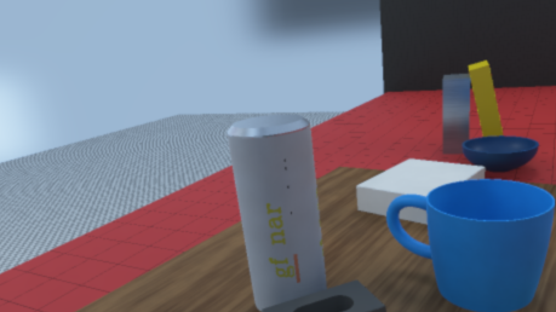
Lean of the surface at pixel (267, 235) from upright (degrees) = 0
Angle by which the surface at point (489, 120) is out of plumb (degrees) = 0
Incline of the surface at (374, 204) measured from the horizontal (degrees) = 90
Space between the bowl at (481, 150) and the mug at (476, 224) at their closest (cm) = 21
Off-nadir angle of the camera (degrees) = 76
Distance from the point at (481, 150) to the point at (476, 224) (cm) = 37
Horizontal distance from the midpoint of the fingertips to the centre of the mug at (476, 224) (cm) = 21
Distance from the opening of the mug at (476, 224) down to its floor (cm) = 6
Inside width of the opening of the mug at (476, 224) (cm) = 8
